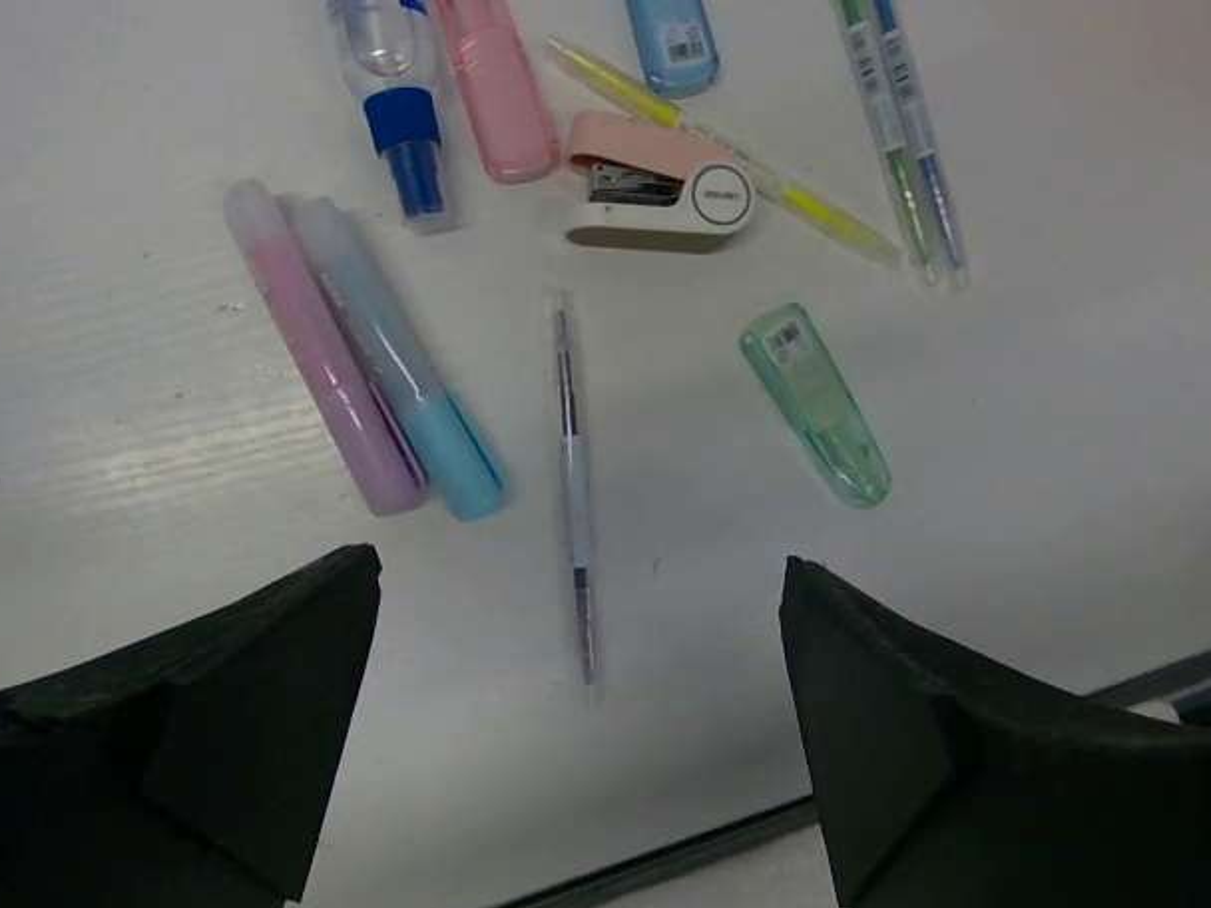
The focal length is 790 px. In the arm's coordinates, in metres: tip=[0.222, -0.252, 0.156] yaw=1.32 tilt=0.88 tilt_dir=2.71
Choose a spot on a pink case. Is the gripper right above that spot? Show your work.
Pink case: at (514, 130)
Going straight down, the gripper lands at: (511, 523)
Gap right in the image ~ -0.001 m
Gap up in the image ~ 0.135 m
Image right, in the arm's axes = (cos(yaw), sin(yaw)) = (cos(1.32), sin(1.32)) = (0.248, 0.969)
Image up, in the arm's axes = (-sin(yaw), cos(yaw)) = (-0.969, 0.248)
Move = gap right * image right + gap up * image up = -0.001 * (0.248, 0.969) + 0.135 * (-0.969, 0.248) = (-0.131, 0.033) m
Goal = tip + move = (0.222, -0.252) + (-0.131, 0.033) = (0.091, -0.219) m
Distance to move = sqrt((-0.131)**2 + 0.033**2) = 0.135 m
Lined up (within 0.02 m)? 0.135 >= 0.02, so no
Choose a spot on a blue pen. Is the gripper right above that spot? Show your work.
Blue pen: at (443, 439)
Going straight down, the gripper lands at: (511, 523)
Gap right in the image ~ -0.024 m
Gap up in the image ~ 0.030 m
Image right, in the arm's axes = (cos(yaw), sin(yaw)) = (cos(1.32), sin(1.32)) = (0.248, 0.969)
Image up, in the arm's axes = (-sin(yaw), cos(yaw)) = (-0.969, 0.248)
Move = gap right * image right + gap up * image up = -0.024 * (0.248, 0.969) + 0.030 * (-0.969, 0.248) = (-0.035, -0.016) m
Goal = tip + move = (0.222, -0.252) + (-0.035, -0.016) = (0.187, -0.268) m
Distance to move = sqrt((-0.035)**2 + (-0.016)**2) = 0.038 m
Lined up (within 0.02 m)? 0.038 >= 0.02, so no
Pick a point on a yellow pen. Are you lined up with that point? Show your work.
Yellow pen: at (598, 74)
Going straight down, the gripper lands at: (511, 523)
Gap right in the image ~ 0.030 m
Gap up in the image ~ 0.160 m
Image right, in the arm's axes = (cos(yaw), sin(yaw)) = (cos(1.32), sin(1.32)) = (0.248, 0.969)
Image up, in the arm's axes = (-sin(yaw), cos(yaw)) = (-0.969, 0.248)
Move = gap right * image right + gap up * image up = 0.030 * (0.248, 0.969) + 0.160 * (-0.969, 0.248) = (-0.148, 0.069) m
Goal = tip + move = (0.222, -0.252) + (-0.148, 0.069) = (0.074, -0.183) m
Distance to move = sqrt((-0.148)**2 + 0.069**2) = 0.163 m
Lined up (within 0.02 m)? 0.163 >= 0.02, so no
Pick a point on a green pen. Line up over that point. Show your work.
Green pen: at (865, 50)
Going straight down, the gripper lands at: (511, 523)
Gap right in the image ~ 0.133 m
Gap up in the image ~ 0.181 m
Image right, in the arm's axes = (cos(yaw), sin(yaw)) = (cos(1.32), sin(1.32)) = (0.248, 0.969)
Image up, in the arm's axes = (-sin(yaw), cos(yaw)) = (-0.969, 0.248)
Move = gap right * image right + gap up * image up = 0.133 * (0.248, 0.969) + 0.181 * (-0.969, 0.248) = (-0.142, 0.174) m
Goal = tip + move = (0.222, -0.252) + (-0.142, 0.174) = (0.080, -0.078) m
Distance to move = sqrt((-0.142)**2 + 0.174**2) = 0.225 m
Lined up before moving (within 0.02 m)? 0.225 >= 0.02, so no
